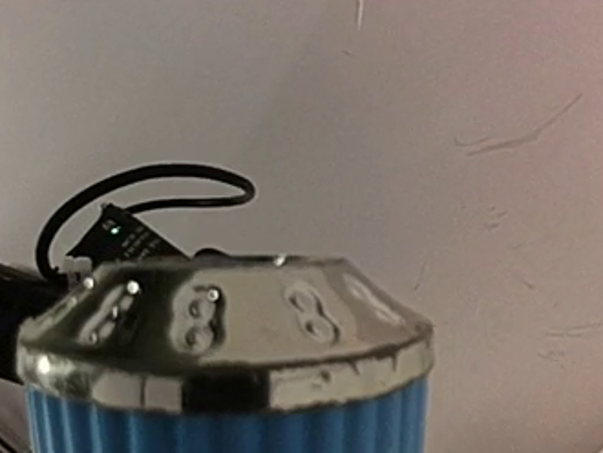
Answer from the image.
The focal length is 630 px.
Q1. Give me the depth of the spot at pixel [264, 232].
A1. 60.6 centimeters

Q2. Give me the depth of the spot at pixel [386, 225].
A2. 58.4 centimeters

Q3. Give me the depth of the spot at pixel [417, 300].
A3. 59.9 centimeters

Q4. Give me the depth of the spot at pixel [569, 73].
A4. 51.6 centimeters

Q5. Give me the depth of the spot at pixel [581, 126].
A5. 52.6 centimeters

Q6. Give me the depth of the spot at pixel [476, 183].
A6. 55.8 centimeters

